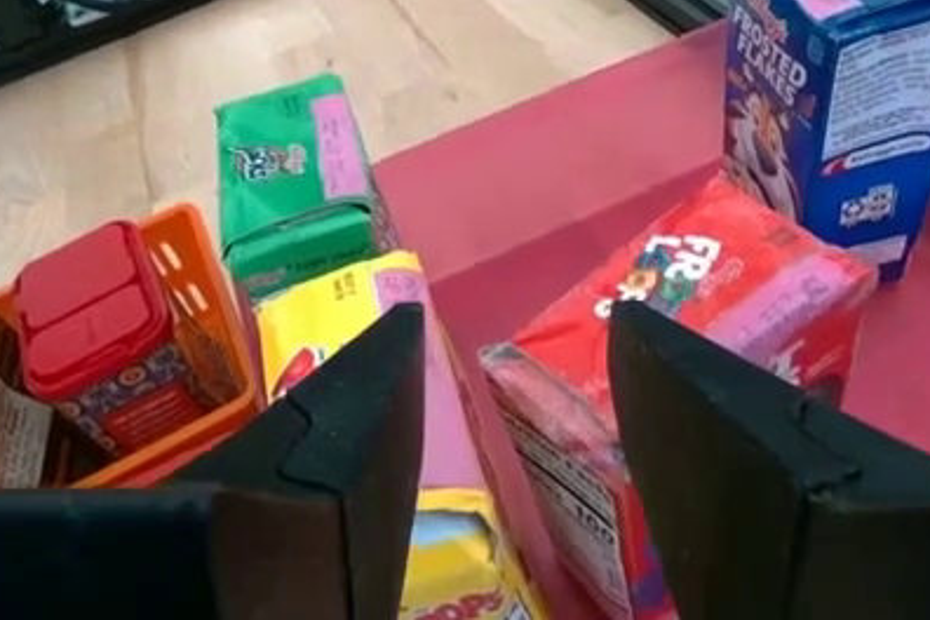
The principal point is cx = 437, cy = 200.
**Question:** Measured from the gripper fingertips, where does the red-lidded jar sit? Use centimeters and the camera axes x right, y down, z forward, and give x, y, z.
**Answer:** (-11.6, 2.7, 12.3)

